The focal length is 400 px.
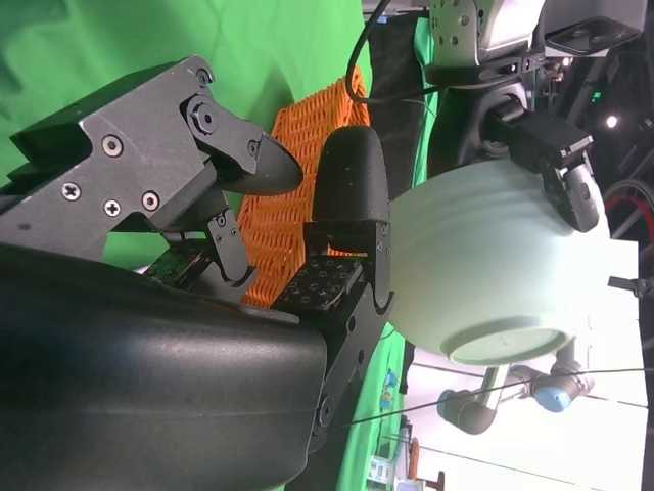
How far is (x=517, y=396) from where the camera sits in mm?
1481

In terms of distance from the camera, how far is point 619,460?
152.5 centimetres

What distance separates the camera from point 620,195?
13.930 ft

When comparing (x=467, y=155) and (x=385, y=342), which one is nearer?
(x=467, y=155)

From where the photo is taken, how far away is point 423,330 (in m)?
0.300

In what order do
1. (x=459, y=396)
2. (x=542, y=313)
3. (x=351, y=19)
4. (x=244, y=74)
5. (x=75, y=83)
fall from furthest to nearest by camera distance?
(x=459, y=396)
(x=351, y=19)
(x=244, y=74)
(x=542, y=313)
(x=75, y=83)

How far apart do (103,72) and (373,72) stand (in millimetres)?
1045

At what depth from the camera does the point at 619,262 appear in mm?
1764

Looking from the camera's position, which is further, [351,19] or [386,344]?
[386,344]

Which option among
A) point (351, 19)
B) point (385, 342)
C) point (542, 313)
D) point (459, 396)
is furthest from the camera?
point (459, 396)

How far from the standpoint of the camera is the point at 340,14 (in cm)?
55.7

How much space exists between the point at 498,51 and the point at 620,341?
1.847 m

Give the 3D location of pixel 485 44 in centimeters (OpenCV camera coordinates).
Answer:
(9.9, -12.8, 25.3)

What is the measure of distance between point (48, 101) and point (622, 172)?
5.330m

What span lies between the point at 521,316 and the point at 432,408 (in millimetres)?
1652

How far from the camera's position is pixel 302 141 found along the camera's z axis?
356 millimetres

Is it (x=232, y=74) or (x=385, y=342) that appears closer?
(x=232, y=74)

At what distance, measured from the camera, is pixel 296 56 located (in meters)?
0.425

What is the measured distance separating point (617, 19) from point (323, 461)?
2.637 feet

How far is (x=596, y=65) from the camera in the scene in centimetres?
435.9

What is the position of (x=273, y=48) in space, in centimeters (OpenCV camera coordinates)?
(-5.5, -18.3, 36.9)

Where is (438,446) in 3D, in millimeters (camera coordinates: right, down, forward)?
(458, 868, 1694)

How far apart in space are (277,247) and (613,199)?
5.228 metres
